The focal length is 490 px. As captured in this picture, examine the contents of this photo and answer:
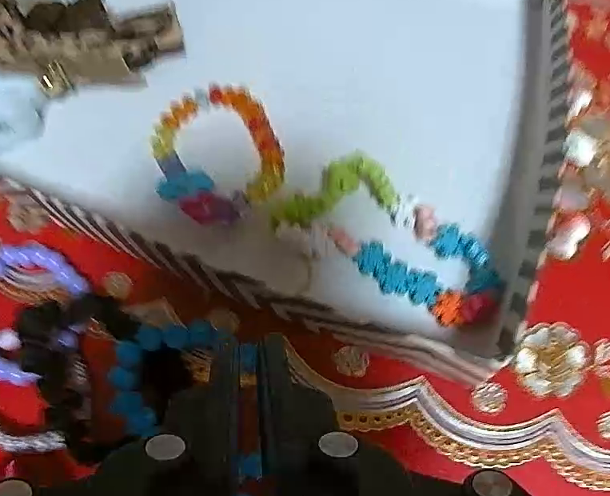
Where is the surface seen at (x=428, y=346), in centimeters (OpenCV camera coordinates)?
(3.4, 2.7, 13.0)

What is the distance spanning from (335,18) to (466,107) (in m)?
0.089

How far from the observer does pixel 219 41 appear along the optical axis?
0.246m

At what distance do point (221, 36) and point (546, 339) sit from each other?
0.708ft

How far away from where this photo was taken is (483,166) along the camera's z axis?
7.69 inches

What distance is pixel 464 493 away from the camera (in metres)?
0.078

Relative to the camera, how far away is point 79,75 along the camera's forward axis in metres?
0.231

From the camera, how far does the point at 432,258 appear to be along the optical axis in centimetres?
17.8

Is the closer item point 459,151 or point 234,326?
point 234,326

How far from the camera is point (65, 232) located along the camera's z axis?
0.668 ft

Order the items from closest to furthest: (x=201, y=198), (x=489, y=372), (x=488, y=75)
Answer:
(x=489, y=372) < (x=201, y=198) < (x=488, y=75)

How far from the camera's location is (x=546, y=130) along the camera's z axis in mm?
177

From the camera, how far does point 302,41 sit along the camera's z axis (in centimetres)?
23.9

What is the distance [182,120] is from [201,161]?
27 millimetres

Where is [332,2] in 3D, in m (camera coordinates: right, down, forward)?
(0.019, -0.136, 0.252)

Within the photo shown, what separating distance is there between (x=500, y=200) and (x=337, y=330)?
0.088 metres

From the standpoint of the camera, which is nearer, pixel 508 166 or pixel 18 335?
pixel 18 335

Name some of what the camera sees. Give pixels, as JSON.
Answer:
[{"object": "blue bracelet", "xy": [144, 375]}]
